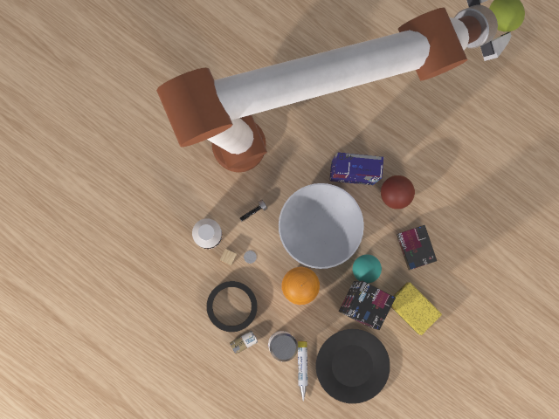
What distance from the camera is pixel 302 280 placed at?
7.740 ft

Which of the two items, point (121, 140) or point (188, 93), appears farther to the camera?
point (121, 140)

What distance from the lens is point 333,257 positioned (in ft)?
7.899

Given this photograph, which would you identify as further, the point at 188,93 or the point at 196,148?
the point at 196,148

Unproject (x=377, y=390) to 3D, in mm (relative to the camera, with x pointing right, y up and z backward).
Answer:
(192, -353, -2401)

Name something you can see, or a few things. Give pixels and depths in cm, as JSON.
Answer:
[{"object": "box", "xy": [356, 168], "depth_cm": 227.8}, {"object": "bolt", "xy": [254, 210], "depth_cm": 241.7}]

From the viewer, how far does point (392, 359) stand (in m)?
2.422

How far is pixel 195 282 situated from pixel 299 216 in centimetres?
24.2

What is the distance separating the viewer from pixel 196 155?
2.436m

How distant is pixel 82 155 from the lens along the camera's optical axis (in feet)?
7.972

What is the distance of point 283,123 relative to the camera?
2.445 metres

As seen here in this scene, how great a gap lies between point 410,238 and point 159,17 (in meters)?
0.664

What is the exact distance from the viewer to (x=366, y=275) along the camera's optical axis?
237.7 cm

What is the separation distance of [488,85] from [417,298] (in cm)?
45.2

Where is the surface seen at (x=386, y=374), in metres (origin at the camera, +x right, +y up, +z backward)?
(0.209, -0.321, -2.404)

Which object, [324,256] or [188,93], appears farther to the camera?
[324,256]

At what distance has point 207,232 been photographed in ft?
7.577

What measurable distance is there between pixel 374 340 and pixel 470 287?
0.717ft
